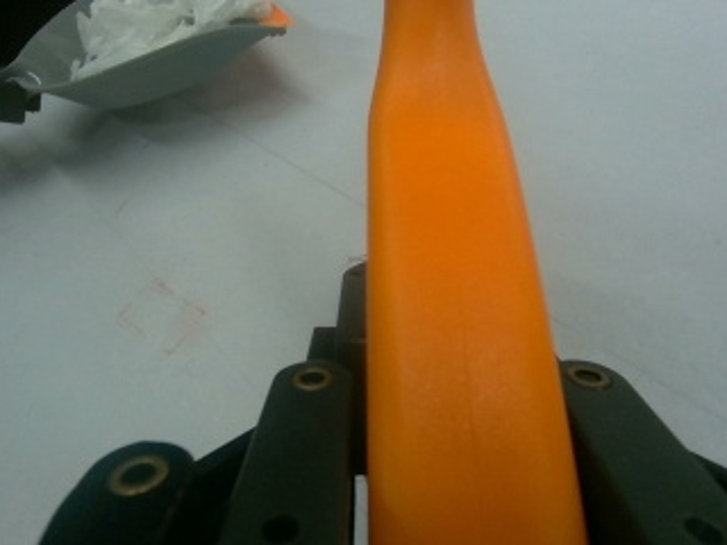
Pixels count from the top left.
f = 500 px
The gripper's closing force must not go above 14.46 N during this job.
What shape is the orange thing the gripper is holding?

It is long and smooth, narrowing towards the top of the picture.

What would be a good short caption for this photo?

Gripper holding an orange handle near a filled scoop

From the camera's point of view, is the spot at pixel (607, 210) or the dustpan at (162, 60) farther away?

The dustpan at (162, 60)

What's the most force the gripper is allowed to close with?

The gripper's closing force is limited to 14.46 N.

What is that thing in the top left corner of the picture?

It looks like a grey dustpan or scoop with crumpled whitish material in it.

